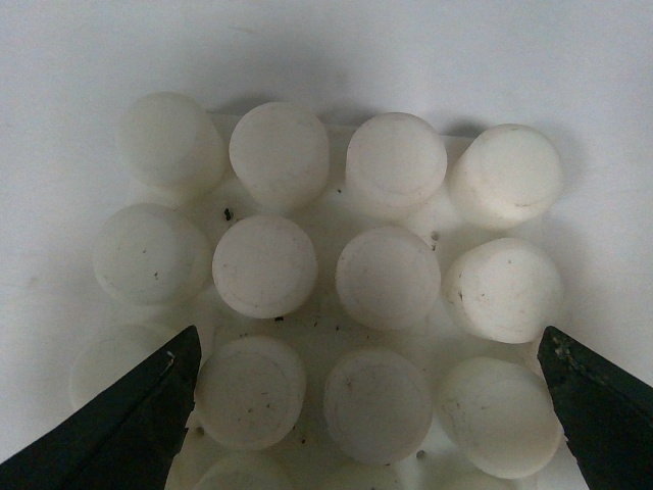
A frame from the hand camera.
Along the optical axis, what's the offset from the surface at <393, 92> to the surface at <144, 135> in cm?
about -3 cm
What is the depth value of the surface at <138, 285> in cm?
about 10 cm
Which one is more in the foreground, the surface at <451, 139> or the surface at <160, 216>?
the surface at <160, 216>
